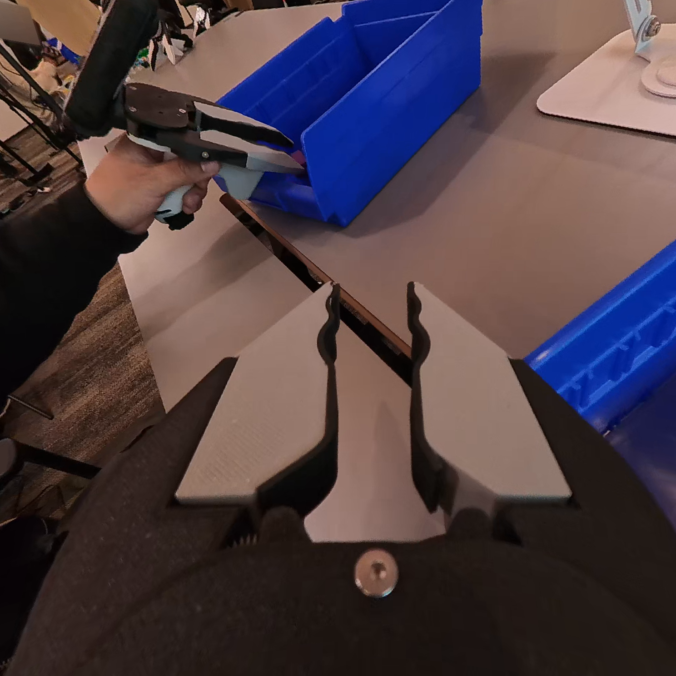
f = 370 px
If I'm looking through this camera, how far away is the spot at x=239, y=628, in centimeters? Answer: About 4.8cm
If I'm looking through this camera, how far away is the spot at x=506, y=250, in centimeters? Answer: About 26.6cm
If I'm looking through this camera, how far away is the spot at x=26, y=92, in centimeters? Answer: About 319.3cm
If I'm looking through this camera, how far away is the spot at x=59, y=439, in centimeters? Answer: About 164.7cm
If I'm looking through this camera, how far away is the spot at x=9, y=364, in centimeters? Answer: About 38.3cm
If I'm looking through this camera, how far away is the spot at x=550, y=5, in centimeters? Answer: About 45.8cm
